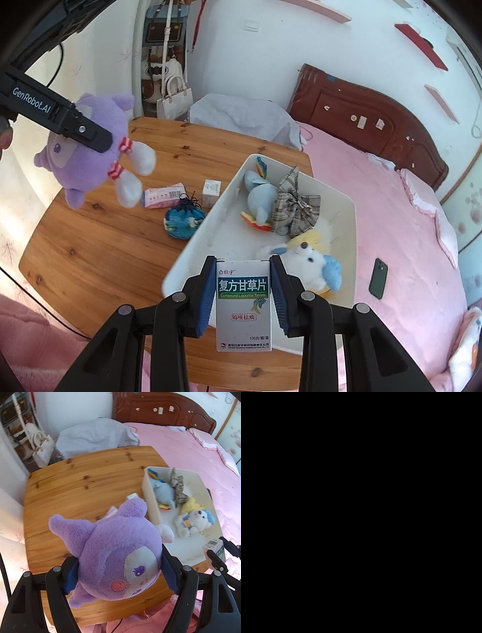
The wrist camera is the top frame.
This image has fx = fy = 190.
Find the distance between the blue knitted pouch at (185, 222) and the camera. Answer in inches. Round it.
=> 12 in, roughly.
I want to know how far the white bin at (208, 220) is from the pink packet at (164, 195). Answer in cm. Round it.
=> Somewhere around 14 cm.
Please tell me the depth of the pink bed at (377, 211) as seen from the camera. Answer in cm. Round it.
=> 70 cm from the camera.
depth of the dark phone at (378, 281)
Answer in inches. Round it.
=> 19 in from the camera.
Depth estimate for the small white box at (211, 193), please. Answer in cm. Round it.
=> Looks like 34 cm.
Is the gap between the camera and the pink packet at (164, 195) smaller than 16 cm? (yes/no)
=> no
